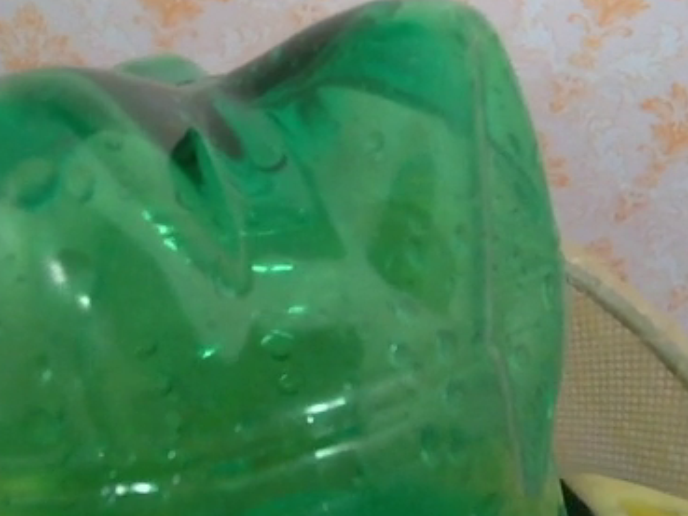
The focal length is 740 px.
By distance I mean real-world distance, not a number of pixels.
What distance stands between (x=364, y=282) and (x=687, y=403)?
237 millimetres

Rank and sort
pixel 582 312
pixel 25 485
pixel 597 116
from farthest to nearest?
pixel 597 116 > pixel 582 312 > pixel 25 485

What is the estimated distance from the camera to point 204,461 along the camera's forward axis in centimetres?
5.6

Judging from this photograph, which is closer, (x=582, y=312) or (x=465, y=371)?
(x=465, y=371)

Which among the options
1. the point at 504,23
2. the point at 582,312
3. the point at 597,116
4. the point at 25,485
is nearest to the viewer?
the point at 25,485

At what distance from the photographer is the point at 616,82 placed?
1.272 feet

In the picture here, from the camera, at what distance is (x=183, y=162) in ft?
0.207

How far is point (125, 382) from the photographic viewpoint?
56 millimetres

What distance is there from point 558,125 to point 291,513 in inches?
15.12

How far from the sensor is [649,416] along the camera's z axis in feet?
0.900

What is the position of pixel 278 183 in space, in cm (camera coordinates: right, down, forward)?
(-0.6, -0.7, 6.6)

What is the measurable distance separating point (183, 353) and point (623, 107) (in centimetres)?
38.8

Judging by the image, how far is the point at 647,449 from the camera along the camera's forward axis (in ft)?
0.909

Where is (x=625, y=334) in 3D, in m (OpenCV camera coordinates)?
(0.105, 0.028, 0.276)

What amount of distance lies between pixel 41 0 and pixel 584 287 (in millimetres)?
302

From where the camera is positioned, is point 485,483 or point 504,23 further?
point 504,23

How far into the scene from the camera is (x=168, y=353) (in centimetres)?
5.6

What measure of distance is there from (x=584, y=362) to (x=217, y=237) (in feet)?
0.848

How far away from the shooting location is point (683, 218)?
45.0 centimetres

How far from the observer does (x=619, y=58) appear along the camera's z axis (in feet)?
1.239

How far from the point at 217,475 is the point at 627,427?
0.853 feet

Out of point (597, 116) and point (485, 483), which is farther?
point (597, 116)

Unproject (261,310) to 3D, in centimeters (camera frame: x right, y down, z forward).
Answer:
(-0.7, 0.4, 5.9)
